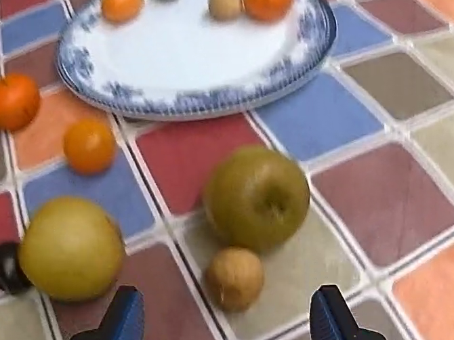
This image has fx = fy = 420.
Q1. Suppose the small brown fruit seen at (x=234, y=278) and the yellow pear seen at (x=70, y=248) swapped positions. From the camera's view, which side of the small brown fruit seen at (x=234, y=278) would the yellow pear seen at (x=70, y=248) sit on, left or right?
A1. right

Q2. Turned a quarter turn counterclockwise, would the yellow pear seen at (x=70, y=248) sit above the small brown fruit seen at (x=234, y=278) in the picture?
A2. no

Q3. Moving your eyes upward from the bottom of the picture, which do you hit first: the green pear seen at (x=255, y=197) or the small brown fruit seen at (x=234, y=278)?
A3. the small brown fruit

